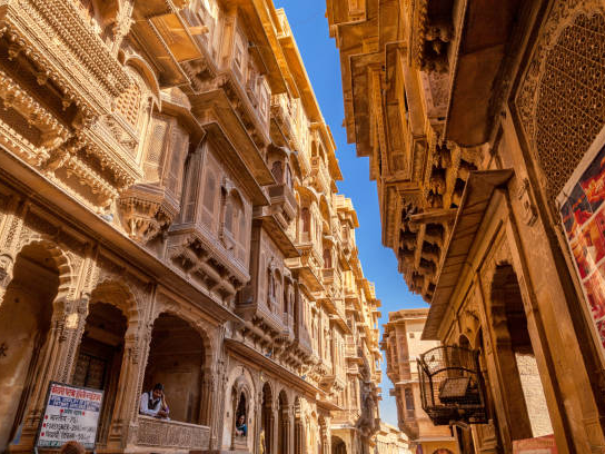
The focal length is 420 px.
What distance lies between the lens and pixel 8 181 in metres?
6.41

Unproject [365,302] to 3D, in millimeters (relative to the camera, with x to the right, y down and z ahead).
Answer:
(6591, 7905, 44319)

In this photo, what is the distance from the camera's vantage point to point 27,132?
658cm

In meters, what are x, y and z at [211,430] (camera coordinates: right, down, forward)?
(-2.37, 5.30, 10.89)

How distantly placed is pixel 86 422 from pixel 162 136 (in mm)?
6421

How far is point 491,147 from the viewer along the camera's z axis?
6.63 meters

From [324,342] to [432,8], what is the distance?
2036 centimetres

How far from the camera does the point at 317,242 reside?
25.0 m

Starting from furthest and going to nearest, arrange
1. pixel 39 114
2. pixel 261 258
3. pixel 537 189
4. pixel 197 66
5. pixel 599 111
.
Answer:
pixel 261 258, pixel 197 66, pixel 39 114, pixel 537 189, pixel 599 111

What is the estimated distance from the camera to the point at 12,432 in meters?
8.00

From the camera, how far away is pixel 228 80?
1291 centimetres

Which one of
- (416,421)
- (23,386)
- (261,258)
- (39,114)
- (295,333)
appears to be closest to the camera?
(39,114)

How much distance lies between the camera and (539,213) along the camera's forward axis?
16.2ft

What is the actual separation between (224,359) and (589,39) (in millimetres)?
11138

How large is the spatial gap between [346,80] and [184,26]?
7330mm

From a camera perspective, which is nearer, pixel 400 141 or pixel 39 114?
pixel 39 114

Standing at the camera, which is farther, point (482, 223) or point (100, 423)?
point (100, 423)

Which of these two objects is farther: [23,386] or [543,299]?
[23,386]

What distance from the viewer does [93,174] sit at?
25.5 ft

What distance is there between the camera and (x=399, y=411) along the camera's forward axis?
3740cm

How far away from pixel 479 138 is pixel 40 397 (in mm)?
8040

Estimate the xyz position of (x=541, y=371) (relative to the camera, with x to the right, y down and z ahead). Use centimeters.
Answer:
(293, 177, 524)

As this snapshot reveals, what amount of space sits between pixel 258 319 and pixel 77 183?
8.35m
